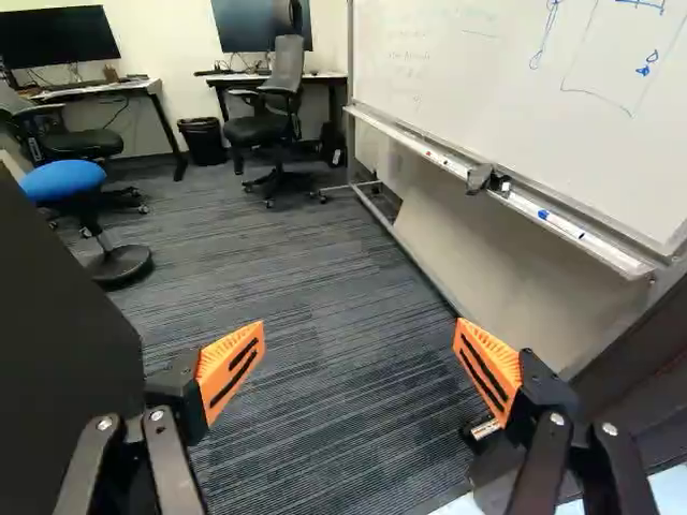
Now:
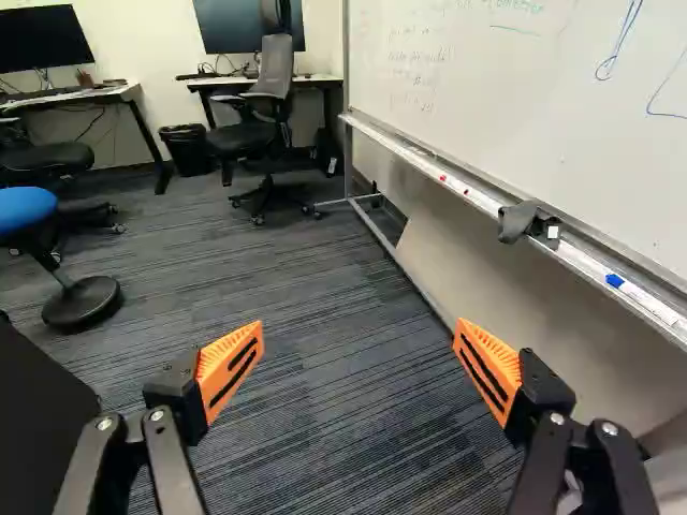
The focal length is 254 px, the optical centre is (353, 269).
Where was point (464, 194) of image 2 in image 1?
[443, 164]
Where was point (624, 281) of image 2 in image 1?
[549, 214]
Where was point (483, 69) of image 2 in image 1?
[457, 64]
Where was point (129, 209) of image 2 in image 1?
[152, 193]
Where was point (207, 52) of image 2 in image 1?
[223, 50]
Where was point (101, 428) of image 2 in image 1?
on the gripper
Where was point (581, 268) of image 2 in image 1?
[523, 209]
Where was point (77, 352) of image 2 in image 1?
[119, 304]
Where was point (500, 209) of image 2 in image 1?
[468, 171]
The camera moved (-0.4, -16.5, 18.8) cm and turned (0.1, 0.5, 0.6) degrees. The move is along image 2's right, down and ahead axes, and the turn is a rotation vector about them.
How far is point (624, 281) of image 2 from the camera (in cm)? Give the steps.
Same point in image 1: (549, 214)
Lens distortion: too large to triangulate
Estimated depth ≈ 44.4 cm
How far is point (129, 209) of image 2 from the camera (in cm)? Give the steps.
Same point in image 1: (152, 193)
Lens distortion: small
With the camera's turn undone = (152, 193) rotated by (-0.1, -0.5, -0.6) degrees = (148, 195)
Shift in x = 148 − 129 = 19 px
Pixels from centre = 148 − 353 = -205 px
Depth = (focal length × move right − pixels from centre × move ahead) ÷ shift = (254 × (-0.4) − (-205) × 18.8) ÷ 19 = (-101.6 − (-3854)) ÷ 19 = 3752.4 ÷ 19 = 197.5 cm
